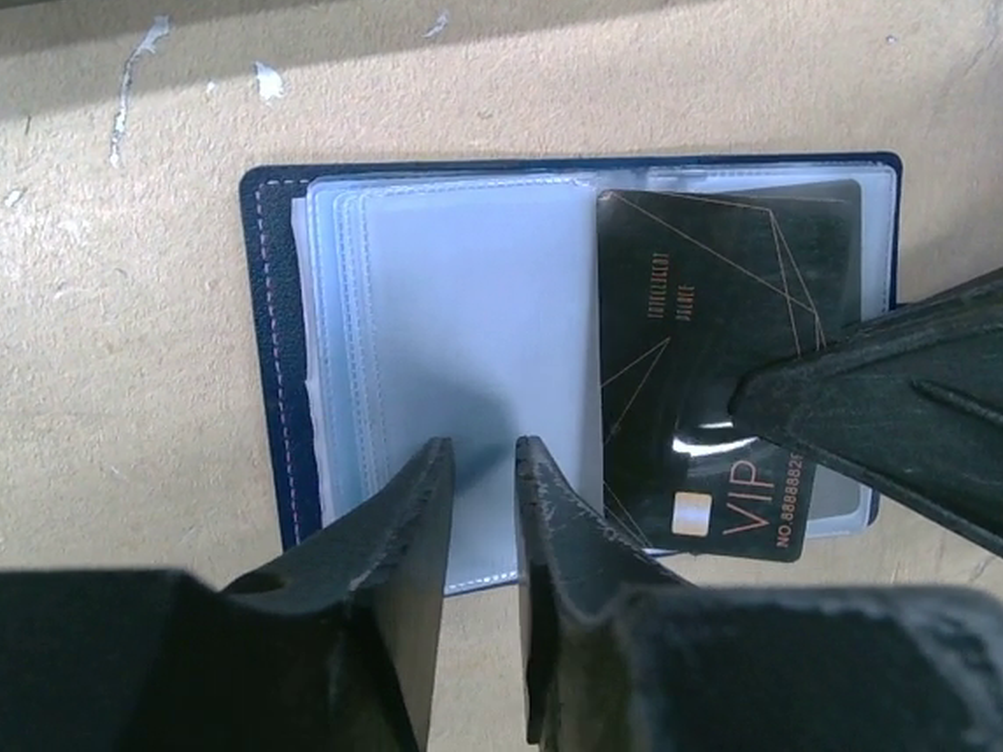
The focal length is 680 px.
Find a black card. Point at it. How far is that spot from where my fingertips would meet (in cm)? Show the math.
Where the fingertips would meet: pixel (483, 452), depth ≈ 14.8 cm
Black card: pixel (719, 286), depth ≈ 15.8 cm
Ahead = object depth - fingertip depth = 15.8 - 14.8 = 1.0 cm
Right of the fingertips ≈ 5.4 cm
Down from the fingertips ≈ -3.7 cm
Straight-line distance = √(ahead² + right² + down²) = √(1.0² + 5.4² + (-3.7)²) = 6.6 cm
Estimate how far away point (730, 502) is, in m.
0.165
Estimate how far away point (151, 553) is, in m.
0.150
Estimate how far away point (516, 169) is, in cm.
15.3
